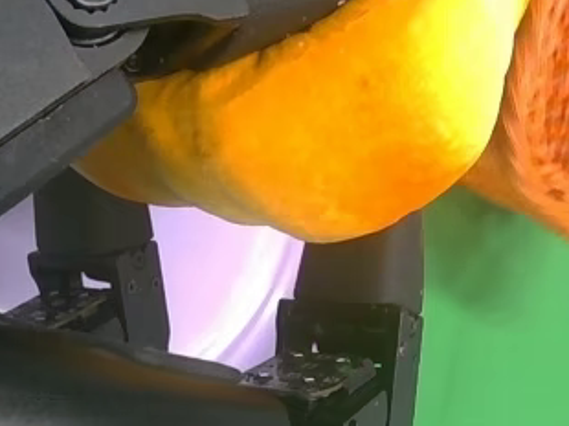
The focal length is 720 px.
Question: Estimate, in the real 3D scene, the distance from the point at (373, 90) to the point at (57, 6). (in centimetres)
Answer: 5.6

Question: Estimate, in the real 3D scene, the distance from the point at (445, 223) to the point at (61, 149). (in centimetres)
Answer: 27.6

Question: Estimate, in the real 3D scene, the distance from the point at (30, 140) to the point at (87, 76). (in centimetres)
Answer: 1.2

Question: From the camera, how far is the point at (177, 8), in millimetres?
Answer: 109

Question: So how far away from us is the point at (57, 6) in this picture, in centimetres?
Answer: 9.9

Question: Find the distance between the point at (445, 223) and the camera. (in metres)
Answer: 0.352

